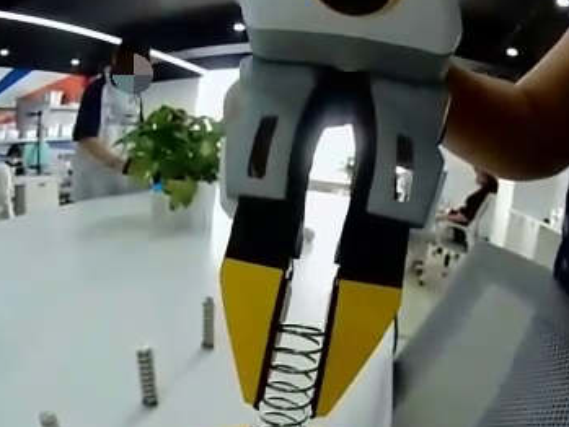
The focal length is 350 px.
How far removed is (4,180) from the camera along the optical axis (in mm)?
2038

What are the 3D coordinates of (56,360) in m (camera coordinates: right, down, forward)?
(-0.240, 0.143, 0.278)

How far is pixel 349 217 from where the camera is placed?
112mm

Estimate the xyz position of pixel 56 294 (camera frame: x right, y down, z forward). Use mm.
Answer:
(-348, 109, 432)

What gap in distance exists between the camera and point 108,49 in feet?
14.734

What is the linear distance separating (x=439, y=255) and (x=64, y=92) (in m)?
5.574

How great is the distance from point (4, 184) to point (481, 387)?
2.996 metres

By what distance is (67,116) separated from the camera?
4.157 metres

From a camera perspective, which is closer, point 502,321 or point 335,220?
point 502,321

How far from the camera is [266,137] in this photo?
122 mm

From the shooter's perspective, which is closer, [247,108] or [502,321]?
[247,108]

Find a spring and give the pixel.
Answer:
[287, 395]

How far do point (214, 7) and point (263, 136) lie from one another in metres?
4.753

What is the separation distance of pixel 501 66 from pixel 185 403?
207.02 inches

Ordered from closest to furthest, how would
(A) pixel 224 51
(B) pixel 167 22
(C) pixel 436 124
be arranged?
1. (C) pixel 436 124
2. (B) pixel 167 22
3. (A) pixel 224 51

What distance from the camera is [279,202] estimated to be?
11.5cm

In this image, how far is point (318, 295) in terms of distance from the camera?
0.521 meters

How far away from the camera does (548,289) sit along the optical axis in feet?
0.691
